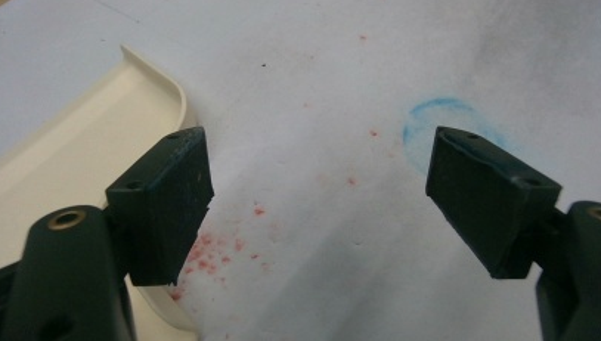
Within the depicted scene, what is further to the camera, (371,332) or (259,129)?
(259,129)

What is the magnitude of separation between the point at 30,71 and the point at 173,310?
223 millimetres

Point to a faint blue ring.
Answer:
(442, 102)

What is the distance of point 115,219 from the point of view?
75 millimetres

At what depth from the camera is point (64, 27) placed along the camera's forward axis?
0.260 m

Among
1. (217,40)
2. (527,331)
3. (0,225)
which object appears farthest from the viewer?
(217,40)

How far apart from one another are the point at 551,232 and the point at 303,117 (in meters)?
0.125

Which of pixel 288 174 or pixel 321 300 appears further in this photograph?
pixel 288 174

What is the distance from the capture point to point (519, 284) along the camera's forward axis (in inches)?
4.74

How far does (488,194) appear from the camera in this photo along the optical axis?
3.20 inches

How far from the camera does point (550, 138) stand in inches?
5.74

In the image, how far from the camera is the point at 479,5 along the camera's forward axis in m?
0.194

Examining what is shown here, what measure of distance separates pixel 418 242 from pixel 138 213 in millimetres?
107

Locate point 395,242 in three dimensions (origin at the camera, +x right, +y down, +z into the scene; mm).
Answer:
(40, 31, 135)

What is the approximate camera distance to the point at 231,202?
0.514ft

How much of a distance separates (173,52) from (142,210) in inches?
7.12

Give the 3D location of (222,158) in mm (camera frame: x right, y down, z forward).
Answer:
(-41, -6, 170)

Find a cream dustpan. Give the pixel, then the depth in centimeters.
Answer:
(71,161), 18.4 centimeters

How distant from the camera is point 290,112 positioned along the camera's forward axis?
0.583 ft
